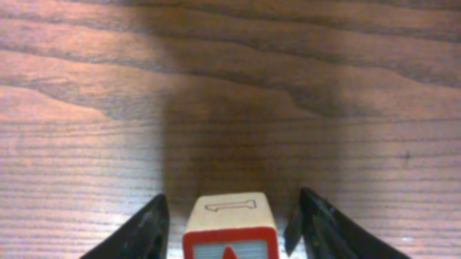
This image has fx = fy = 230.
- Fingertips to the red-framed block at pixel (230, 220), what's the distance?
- approximately 1.9 centimetres
